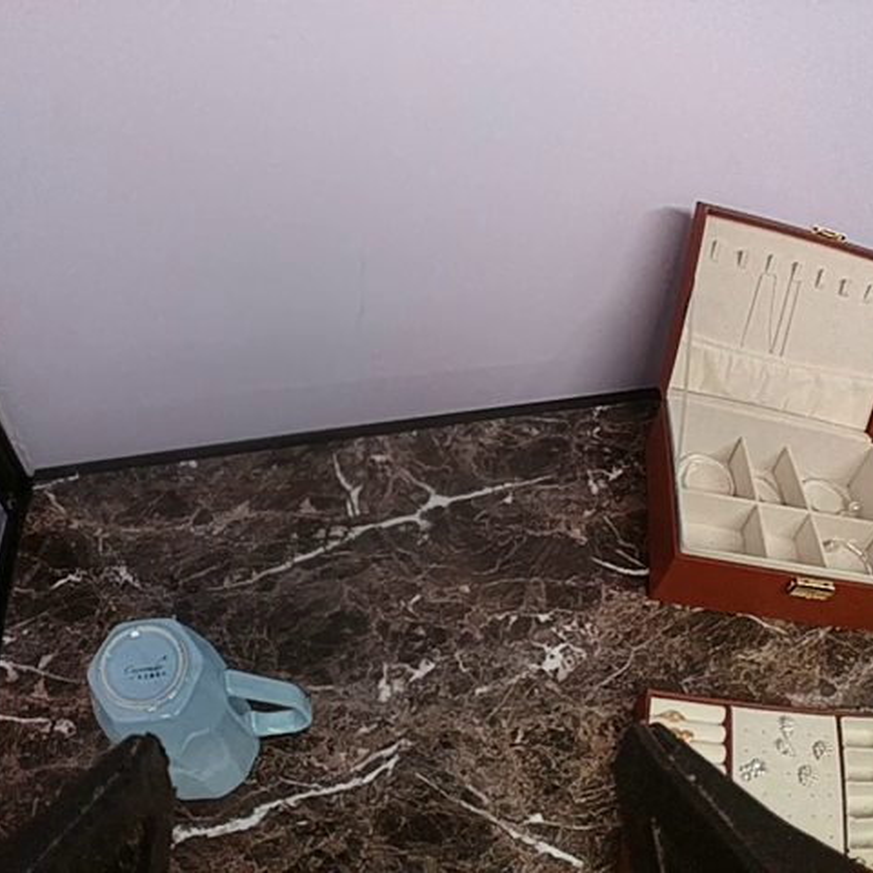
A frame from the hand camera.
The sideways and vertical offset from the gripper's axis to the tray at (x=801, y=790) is 26.0 cm to the right and 23.2 cm down.
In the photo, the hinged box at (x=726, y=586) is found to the right of the gripper.
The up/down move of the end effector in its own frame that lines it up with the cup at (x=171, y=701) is 13.5 cm down.
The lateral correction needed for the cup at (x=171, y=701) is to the left.
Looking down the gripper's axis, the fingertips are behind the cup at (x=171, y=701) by 13.0 cm.
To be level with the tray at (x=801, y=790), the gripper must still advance 11.2 cm.
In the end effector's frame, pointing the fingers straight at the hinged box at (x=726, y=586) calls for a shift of 24.4 cm to the right and 17.1 cm down.
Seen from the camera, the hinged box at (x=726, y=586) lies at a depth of 39.5 cm.
